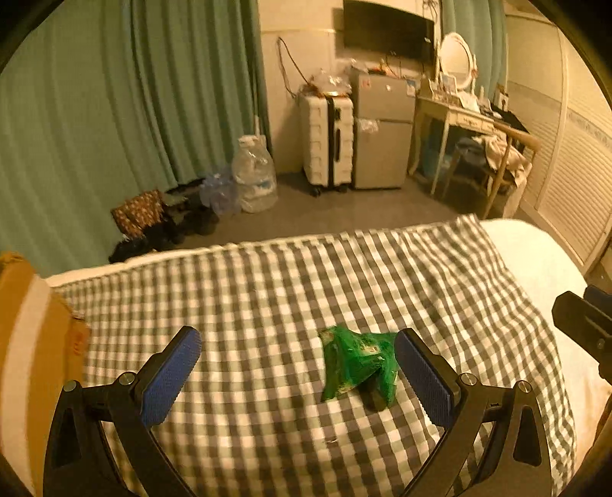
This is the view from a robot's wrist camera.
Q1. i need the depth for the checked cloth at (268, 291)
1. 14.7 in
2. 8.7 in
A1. 2

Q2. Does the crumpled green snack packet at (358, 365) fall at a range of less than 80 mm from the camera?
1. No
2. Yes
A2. 1

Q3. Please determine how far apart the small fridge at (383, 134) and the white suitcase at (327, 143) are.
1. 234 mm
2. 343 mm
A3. 2

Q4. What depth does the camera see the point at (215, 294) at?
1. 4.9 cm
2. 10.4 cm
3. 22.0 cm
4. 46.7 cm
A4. 3

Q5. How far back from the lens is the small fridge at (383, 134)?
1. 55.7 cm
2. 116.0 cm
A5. 2

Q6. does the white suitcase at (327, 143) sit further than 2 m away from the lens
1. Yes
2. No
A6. 2

